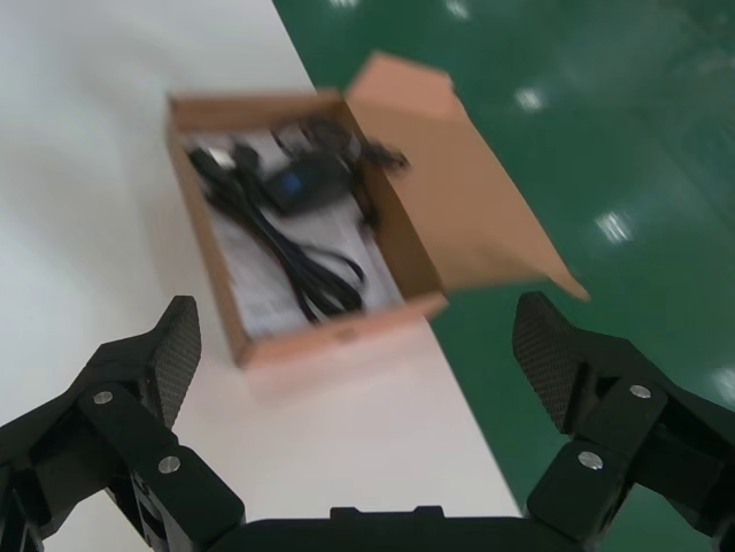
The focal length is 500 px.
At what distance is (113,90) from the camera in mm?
452

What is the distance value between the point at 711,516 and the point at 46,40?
566mm

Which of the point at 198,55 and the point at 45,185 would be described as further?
the point at 198,55

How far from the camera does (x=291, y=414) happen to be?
0.375 metres

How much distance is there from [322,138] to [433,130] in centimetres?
13.5

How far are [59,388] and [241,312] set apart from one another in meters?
0.139

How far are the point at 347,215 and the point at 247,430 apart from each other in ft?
0.775

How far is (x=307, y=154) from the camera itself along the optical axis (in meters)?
0.449

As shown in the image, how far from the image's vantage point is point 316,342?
1.253 feet

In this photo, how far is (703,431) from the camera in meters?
0.097

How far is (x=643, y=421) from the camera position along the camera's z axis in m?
0.093

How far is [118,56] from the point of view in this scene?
0.474 metres

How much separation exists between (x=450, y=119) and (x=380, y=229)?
17.4 cm

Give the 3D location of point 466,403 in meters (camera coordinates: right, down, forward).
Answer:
(0.088, 0.114, 0.454)

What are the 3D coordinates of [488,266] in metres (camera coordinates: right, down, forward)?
(0.107, -0.009, 0.459)

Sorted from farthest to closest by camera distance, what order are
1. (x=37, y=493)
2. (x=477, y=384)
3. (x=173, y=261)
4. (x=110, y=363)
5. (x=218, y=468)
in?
(x=477, y=384)
(x=173, y=261)
(x=218, y=468)
(x=110, y=363)
(x=37, y=493)

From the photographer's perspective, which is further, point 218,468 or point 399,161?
point 399,161

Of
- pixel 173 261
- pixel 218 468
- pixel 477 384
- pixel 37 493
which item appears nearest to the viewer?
pixel 37 493

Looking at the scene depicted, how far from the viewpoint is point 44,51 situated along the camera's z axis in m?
0.436

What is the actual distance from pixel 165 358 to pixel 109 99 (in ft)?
1.379

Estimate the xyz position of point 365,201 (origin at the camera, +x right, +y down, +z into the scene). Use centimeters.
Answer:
(-0.3, -7.3, 49.8)

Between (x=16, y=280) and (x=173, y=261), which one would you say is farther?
(x=173, y=261)

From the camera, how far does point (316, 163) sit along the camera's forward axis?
44.5 centimetres
